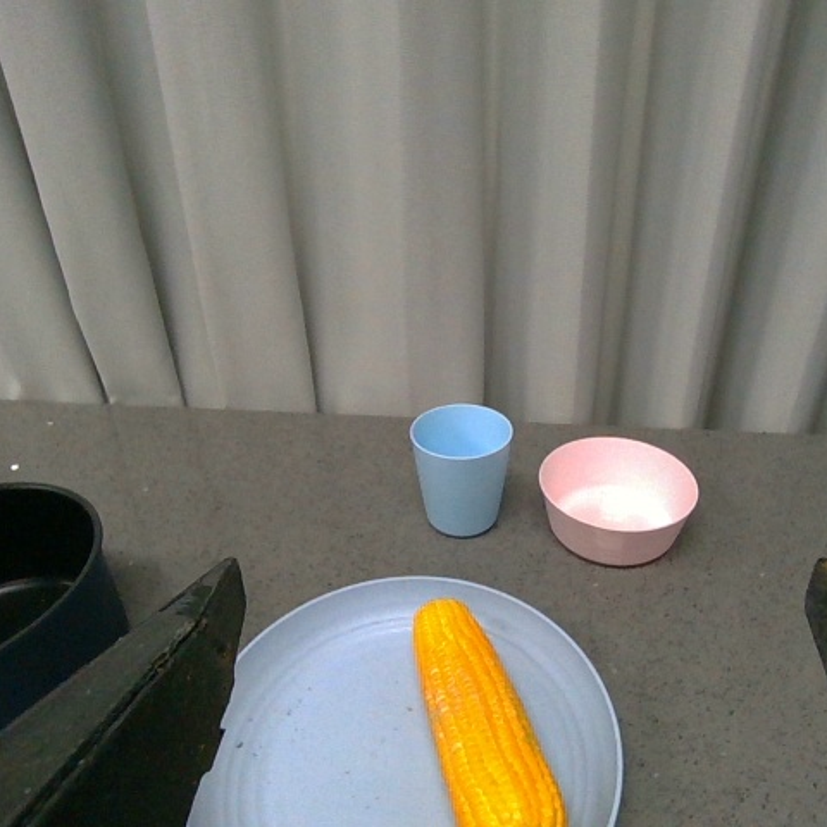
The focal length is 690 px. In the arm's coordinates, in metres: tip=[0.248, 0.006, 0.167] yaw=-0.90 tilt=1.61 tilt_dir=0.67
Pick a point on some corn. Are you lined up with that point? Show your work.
Corn: pixel (481, 714)
Spot straight below the gripper: below the image
Gap right in the image ≈ -0.002 m
Gap up in the image ≈ 0.156 m
Image right, in the arm's axes = (cos(yaw), sin(yaw)) = (cos(-0.90), sin(-0.90)) = (0.622, -0.783)
Image up, in the arm's axes = (-sin(yaw), cos(yaw)) = (0.783, 0.622)
Move = gap right * image right + gap up * image up = -0.002 * (0.622, -0.783) + 0.156 * (0.783, 0.622) = (0.121, 0.099) m
New position = tip + move = (0.248, 0.006) + (0.121, 0.099) = (0.369, 0.105) m
Length of the move = sqrt(0.121^2 + 0.099^2) = 0.156 m
Lined up (within 0.02 m)? 0.156 >= 0.02, so no
